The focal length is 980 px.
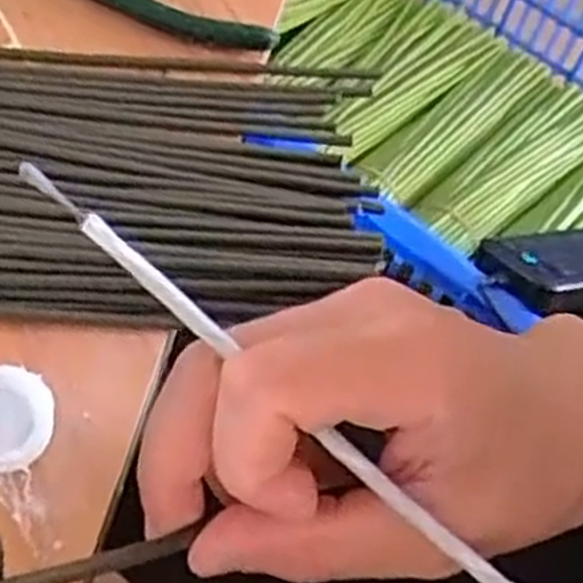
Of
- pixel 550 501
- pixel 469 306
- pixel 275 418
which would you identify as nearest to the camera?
pixel 275 418

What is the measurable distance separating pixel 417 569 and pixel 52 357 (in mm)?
154

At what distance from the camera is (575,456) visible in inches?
9.47

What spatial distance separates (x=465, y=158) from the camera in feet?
2.666

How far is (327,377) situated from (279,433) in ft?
0.049

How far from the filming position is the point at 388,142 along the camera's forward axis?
81.2 centimetres

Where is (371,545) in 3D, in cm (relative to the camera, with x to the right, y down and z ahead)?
(1.8, 5.7, 22.7)

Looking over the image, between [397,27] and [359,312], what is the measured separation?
711 mm

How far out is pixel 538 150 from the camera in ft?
2.706

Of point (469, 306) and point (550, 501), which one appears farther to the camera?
point (469, 306)

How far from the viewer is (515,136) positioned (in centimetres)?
83.0

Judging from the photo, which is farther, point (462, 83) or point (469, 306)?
point (462, 83)

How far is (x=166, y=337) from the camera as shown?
13.43 inches

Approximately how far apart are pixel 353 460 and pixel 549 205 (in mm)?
623

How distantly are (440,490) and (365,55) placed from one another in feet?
2.255

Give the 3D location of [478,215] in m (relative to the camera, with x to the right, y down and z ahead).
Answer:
(0.145, -0.060, 0.781)

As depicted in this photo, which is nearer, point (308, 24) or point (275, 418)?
point (275, 418)

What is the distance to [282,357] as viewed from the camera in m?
0.204

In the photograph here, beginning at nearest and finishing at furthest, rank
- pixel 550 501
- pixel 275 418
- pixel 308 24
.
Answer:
pixel 275 418, pixel 550 501, pixel 308 24

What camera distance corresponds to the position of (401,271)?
72.8 cm

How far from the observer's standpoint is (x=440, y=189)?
0.790 m

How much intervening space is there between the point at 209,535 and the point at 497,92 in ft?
2.280

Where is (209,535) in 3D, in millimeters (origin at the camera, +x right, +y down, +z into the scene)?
(-19, 56, 228)
